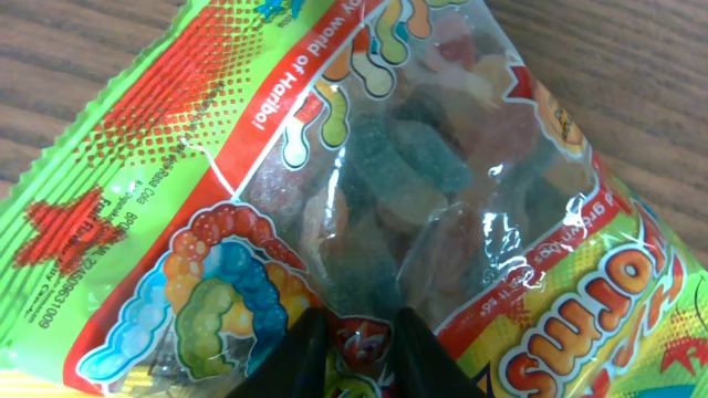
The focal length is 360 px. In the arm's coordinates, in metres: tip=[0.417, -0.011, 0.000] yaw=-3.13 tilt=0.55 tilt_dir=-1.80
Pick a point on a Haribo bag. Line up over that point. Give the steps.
Haribo bag: at (328, 158)
Going straight down, the gripper lands at: (353, 326)
Offset right in the picture ~ -0.008 m
Offset up in the picture ~ 0.044 m
Picture right, in the arm's axes = (cos(yaw), sin(yaw)) = (cos(-3.13), sin(-3.13)) = (-1.000, -0.012)
Picture up, in the arm's axes = (-sin(yaw), cos(yaw)) = (0.012, -1.000)
Move = offset right * picture right + offset up * picture up = -0.008 * (-1.000, -0.012) + 0.044 * (0.012, -1.000) = (0.009, -0.044) m
Target = tip + move = (0.417, -0.011) + (0.009, -0.044) = (0.426, -0.055) m
Distance to move = sqrt(0.009**2 + (-0.044)**2) = 0.045 m
Lined up to begin with (within 0.02 m)? 0.045 >= 0.02, so no
